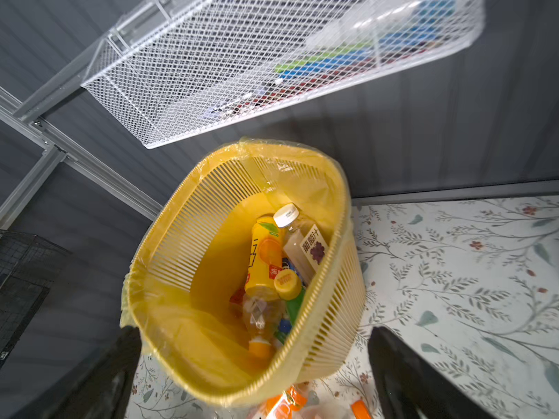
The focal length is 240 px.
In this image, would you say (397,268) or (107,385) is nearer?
(107,385)

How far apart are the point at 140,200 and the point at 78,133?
0.27 m

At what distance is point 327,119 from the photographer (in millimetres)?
411

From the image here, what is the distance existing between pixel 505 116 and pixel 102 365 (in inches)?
19.81

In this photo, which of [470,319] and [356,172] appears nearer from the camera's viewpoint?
[470,319]

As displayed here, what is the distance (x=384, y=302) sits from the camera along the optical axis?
1.432 feet

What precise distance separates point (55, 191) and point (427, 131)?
0.84m

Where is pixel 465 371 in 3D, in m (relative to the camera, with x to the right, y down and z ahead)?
(0.254, 0.209, 0.359)

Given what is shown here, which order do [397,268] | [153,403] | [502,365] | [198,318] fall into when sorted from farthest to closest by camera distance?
[153,403], [397,268], [502,365], [198,318]

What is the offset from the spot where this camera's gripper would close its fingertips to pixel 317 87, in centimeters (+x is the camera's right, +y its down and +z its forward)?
(4.5, -15.5, 12.6)

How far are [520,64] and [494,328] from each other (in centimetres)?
32.4

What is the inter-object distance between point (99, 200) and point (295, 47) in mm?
705

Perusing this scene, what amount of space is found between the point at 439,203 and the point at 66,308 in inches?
35.77

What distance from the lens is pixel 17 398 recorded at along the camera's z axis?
1.580ft

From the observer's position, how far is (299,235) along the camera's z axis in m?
0.38

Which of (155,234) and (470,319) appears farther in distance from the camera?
(470,319)

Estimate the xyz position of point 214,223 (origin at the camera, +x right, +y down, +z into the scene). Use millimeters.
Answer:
(-113, 22, 391)

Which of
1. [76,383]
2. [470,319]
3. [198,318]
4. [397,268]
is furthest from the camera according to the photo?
[397,268]

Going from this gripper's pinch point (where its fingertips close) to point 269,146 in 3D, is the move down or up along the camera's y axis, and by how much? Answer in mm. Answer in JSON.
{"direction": "up", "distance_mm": 123}

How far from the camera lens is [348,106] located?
385mm

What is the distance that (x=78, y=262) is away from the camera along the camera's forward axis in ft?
1.97

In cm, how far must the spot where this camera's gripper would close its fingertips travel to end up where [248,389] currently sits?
10.4

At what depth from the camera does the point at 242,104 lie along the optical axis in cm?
25.6

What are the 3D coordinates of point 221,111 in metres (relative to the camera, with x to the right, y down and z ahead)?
(-0.070, -0.108, 0.267)

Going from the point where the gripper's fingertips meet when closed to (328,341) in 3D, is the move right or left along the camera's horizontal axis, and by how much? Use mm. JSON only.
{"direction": "right", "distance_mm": 63}

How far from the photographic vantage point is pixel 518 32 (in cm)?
28.2

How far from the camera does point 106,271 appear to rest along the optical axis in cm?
66.7
